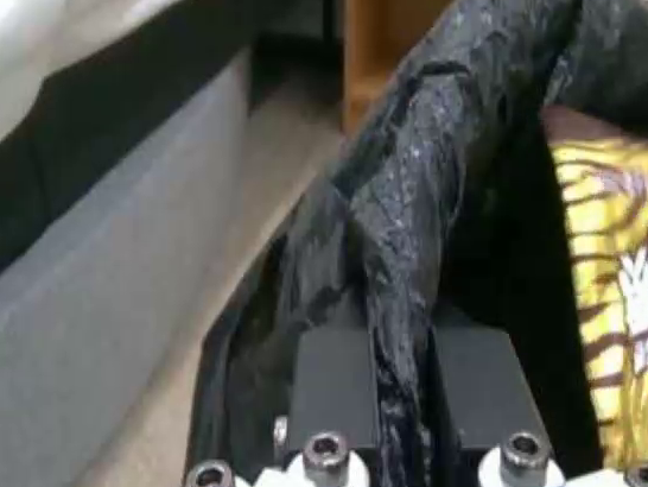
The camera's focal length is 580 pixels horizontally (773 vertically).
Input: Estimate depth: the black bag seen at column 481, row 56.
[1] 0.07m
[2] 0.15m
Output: 2
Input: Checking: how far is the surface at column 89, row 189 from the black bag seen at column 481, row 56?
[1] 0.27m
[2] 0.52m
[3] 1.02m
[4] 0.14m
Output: 2
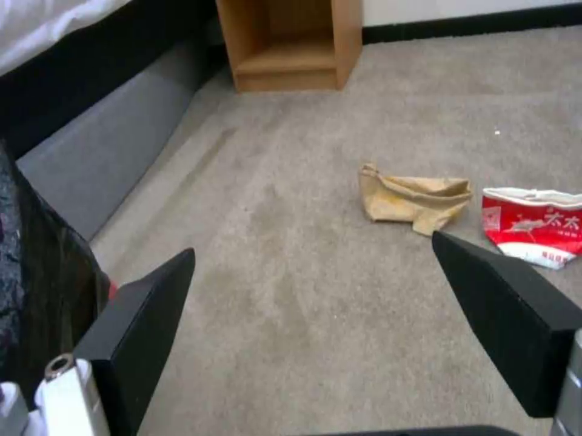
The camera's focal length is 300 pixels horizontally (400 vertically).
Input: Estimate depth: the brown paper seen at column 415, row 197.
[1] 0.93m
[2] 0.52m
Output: 2
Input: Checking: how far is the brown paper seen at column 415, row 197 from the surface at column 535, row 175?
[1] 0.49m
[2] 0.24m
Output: 2
